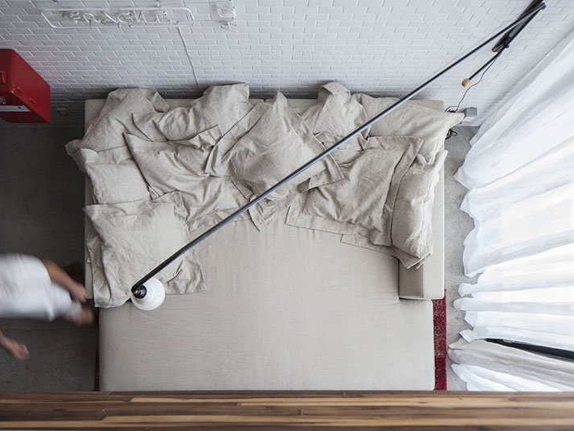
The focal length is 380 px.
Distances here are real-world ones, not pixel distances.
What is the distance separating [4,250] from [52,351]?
0.77 metres

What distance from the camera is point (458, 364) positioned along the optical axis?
2.50 metres

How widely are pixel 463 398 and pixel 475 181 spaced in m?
1.66

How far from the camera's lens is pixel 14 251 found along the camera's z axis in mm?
2620

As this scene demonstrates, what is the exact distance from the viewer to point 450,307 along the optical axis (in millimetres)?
2613

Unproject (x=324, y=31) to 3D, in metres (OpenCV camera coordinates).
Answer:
(0.17, -0.85, 1.75)

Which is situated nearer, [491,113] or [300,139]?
[300,139]

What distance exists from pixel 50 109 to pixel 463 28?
7.98 feet

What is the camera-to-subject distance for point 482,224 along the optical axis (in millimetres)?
2452

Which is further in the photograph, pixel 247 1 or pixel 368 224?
pixel 368 224

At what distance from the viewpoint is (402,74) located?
2043 millimetres

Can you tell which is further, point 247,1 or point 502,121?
point 502,121

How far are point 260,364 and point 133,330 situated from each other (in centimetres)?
70

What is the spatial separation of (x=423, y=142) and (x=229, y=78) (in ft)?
3.61

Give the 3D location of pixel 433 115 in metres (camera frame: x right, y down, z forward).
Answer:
(0.79, -0.54, 2.06)

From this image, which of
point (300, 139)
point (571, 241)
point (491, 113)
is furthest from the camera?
point (491, 113)

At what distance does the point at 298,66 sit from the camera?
1984mm

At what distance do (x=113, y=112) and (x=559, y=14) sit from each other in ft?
6.99

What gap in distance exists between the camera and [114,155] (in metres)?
2.01

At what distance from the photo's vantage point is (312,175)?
6.71 feet

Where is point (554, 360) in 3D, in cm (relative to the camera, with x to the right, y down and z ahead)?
(120, 65, 173)

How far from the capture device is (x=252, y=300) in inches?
81.3

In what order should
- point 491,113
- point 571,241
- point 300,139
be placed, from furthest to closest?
point 491,113 → point 300,139 → point 571,241
